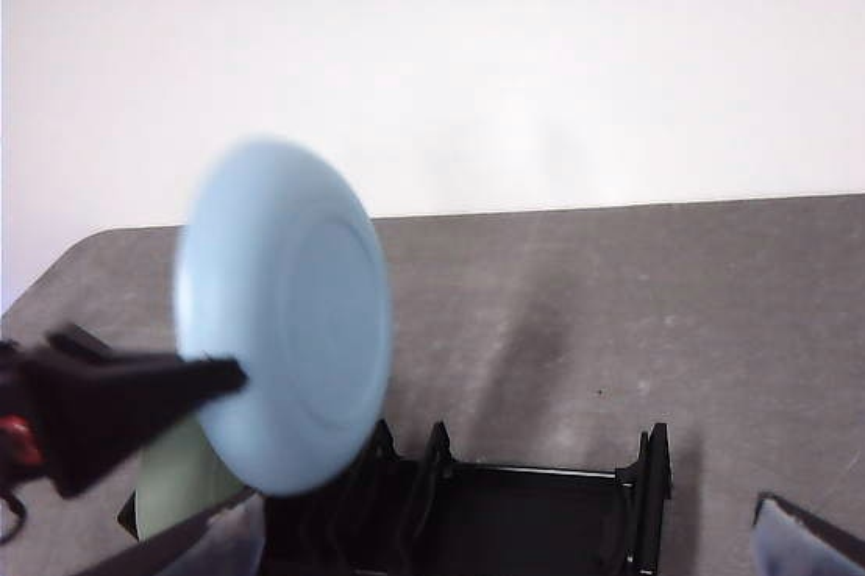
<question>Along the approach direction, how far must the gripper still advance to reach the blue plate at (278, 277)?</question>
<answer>24.2 centimeters</answer>
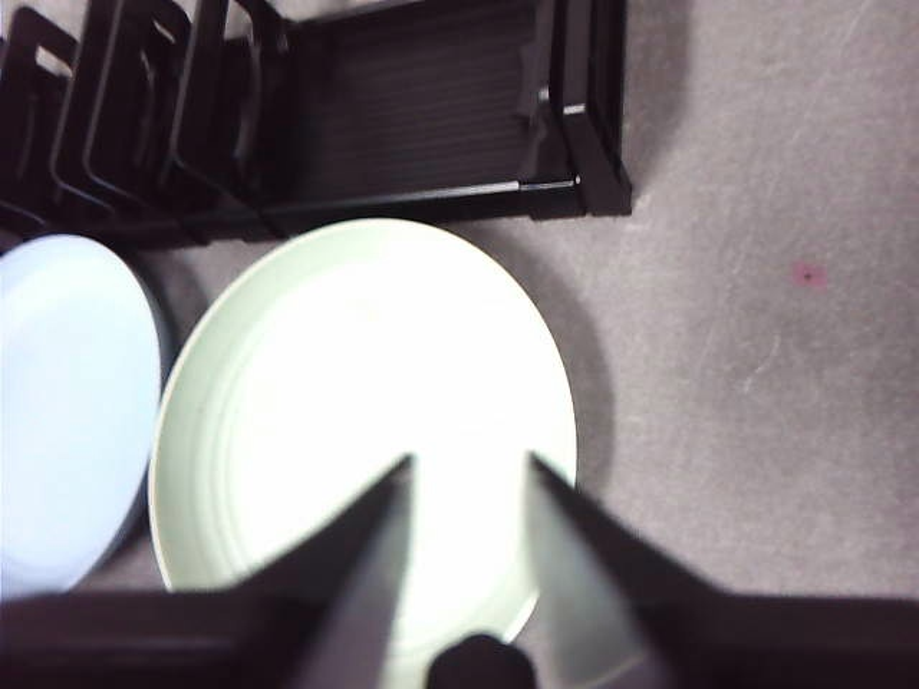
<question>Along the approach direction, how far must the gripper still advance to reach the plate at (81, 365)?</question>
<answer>22.8 centimeters</answer>
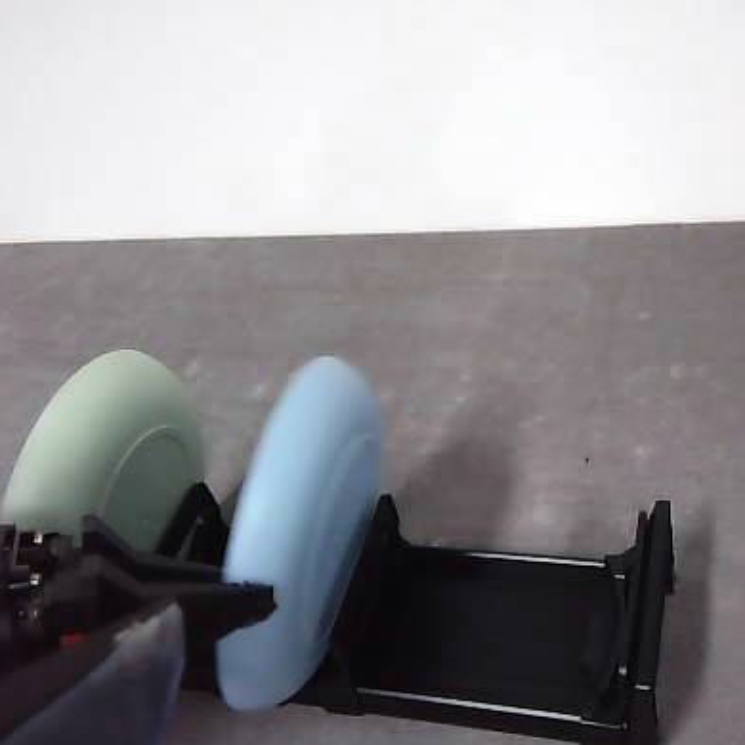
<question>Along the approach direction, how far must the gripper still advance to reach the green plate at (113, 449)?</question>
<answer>32.3 centimeters</answer>
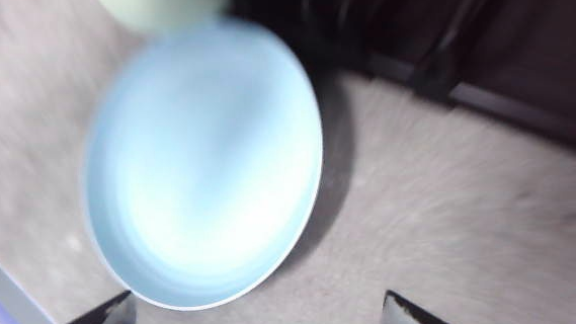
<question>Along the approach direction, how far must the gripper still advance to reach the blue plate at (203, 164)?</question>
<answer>21.6 centimeters</answer>
